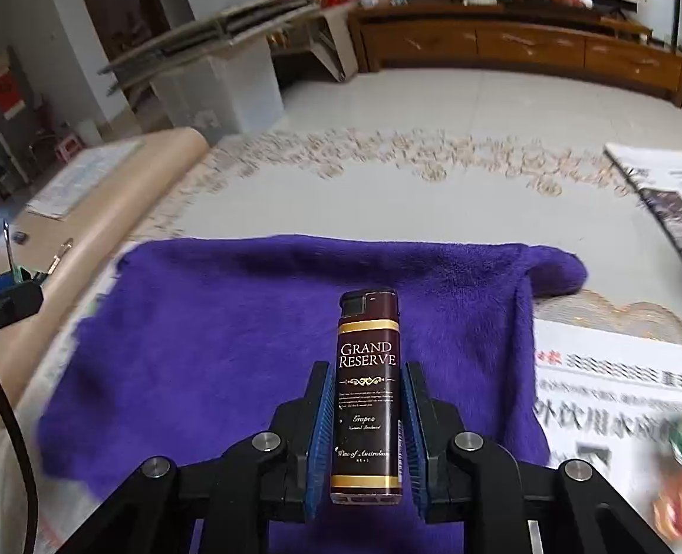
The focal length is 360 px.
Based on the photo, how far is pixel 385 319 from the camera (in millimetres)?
126

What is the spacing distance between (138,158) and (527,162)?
51.9cm

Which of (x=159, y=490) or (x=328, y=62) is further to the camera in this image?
(x=328, y=62)

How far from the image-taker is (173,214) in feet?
1.339

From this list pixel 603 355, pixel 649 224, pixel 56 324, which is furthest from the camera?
pixel 56 324

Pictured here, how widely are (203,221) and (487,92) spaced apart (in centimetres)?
150.5

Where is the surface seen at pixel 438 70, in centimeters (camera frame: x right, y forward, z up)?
(50.1, 165.9, 110.4)

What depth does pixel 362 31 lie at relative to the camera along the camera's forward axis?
1.637m

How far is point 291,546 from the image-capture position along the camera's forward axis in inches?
5.92

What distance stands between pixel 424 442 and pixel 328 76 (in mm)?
2214

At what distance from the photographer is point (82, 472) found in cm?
16.7

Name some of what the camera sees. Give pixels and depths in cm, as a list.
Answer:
- purple towel (219, 339): 25.3 cm
- dark brown lighter (368, 398): 11.2 cm

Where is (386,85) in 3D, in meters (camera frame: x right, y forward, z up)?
(0.213, 1.631, 0.959)

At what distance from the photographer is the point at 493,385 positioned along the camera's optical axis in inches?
7.07

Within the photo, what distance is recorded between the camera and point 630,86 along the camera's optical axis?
120.2 centimetres

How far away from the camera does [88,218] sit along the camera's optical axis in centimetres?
38.6

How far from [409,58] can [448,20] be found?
310mm

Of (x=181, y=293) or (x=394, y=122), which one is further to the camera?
(x=394, y=122)
